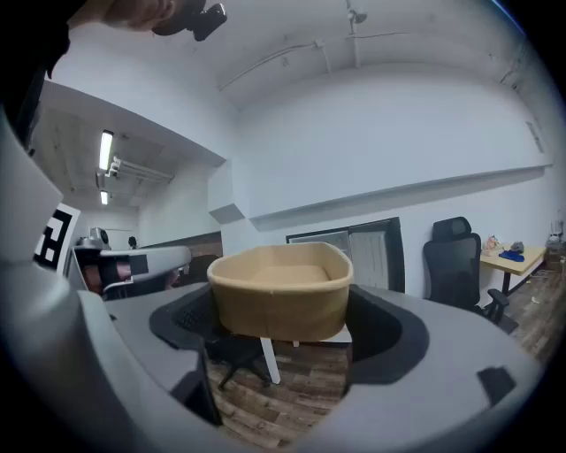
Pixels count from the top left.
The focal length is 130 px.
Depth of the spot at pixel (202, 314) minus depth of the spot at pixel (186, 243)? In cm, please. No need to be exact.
-205
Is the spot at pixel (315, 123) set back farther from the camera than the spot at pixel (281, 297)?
yes
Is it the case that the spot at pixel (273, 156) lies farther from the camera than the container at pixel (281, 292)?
yes
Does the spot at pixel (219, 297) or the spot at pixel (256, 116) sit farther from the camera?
spot at pixel (256, 116)
